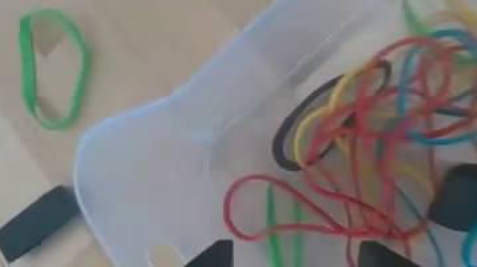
Pushing the bin at (150, 162) from its left side in the image, would it travel toward the middle or the edge of the photo? the middle
If each half of the frame held a separate inventory, which half's inventory, left or right, would contain the bin at (150, 162)? left
